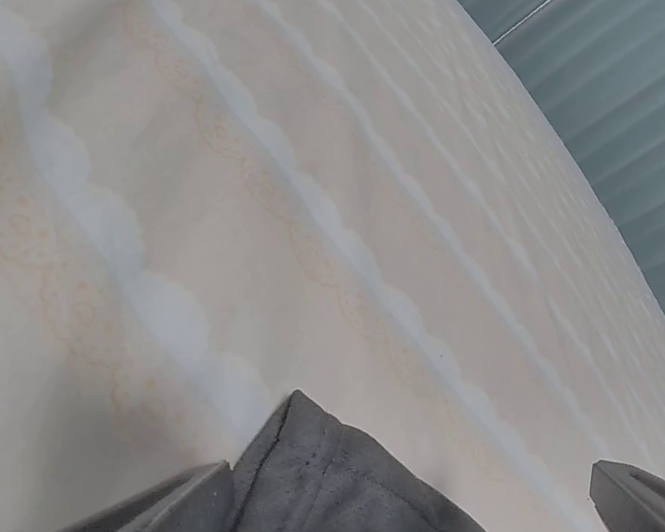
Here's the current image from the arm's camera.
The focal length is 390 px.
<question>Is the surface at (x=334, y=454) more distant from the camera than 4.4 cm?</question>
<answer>Yes</answer>
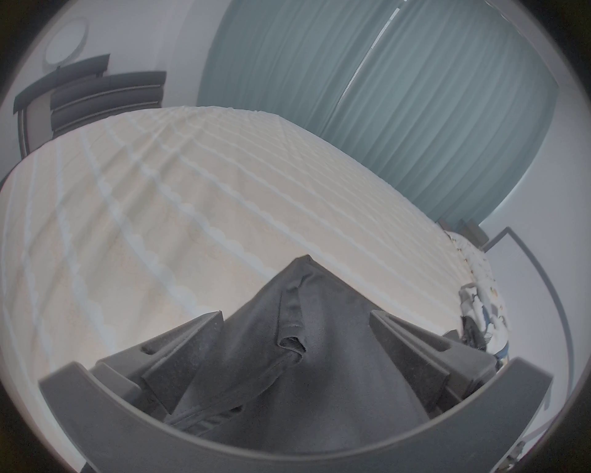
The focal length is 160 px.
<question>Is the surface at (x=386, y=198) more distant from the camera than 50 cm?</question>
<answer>Yes</answer>
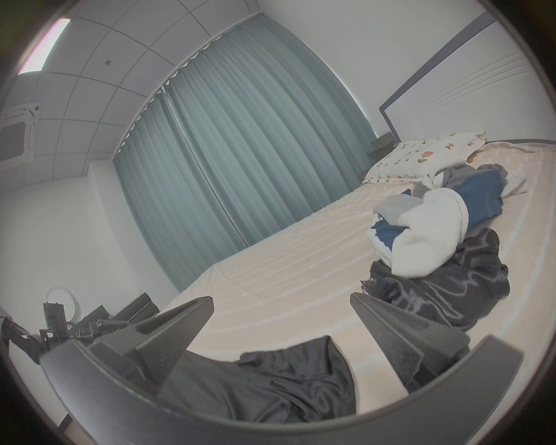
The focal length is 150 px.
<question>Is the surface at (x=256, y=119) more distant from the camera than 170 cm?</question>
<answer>No</answer>
